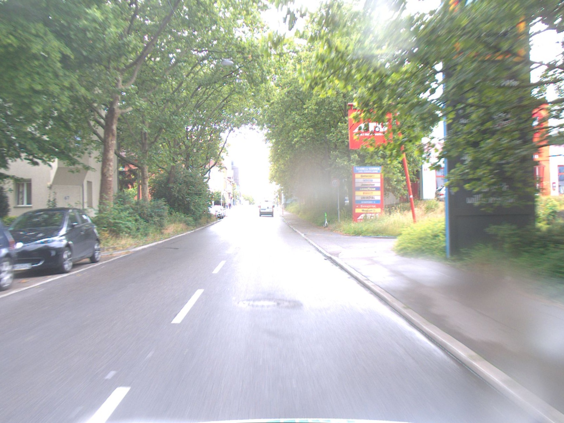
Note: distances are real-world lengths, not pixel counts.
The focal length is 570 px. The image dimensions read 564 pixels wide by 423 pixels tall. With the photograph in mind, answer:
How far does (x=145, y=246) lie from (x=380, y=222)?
48.4 ft

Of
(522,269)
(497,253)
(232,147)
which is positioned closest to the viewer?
(522,269)

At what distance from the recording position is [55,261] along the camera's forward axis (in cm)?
1313

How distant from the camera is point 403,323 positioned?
7.77m

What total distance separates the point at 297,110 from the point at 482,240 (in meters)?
36.7

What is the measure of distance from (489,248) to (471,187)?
1.89 m

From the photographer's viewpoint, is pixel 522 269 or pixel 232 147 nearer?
pixel 522 269

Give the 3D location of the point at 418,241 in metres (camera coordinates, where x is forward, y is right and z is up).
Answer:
(16.61, 3.98, -0.85)

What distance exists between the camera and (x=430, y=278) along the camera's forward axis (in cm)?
1145

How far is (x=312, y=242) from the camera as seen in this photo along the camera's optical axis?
82.8 feet

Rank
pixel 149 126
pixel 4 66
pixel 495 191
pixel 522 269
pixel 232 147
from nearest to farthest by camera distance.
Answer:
1. pixel 522 269
2. pixel 495 191
3. pixel 4 66
4. pixel 149 126
5. pixel 232 147

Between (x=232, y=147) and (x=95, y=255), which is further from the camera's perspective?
(x=232, y=147)

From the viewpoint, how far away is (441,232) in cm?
1664

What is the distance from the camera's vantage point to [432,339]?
7.02 meters

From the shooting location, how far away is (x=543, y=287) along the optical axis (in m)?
9.09

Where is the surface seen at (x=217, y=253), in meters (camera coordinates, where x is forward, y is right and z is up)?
(19.60, -2.21, -1.40)

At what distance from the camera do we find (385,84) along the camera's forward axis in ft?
38.0

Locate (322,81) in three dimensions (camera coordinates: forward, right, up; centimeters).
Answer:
(1178, 85, 256)

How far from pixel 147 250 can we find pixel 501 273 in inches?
505

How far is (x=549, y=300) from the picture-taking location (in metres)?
8.52

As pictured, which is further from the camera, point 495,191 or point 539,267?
point 495,191

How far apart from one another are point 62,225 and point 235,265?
449 centimetres

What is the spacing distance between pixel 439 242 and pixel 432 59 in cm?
802
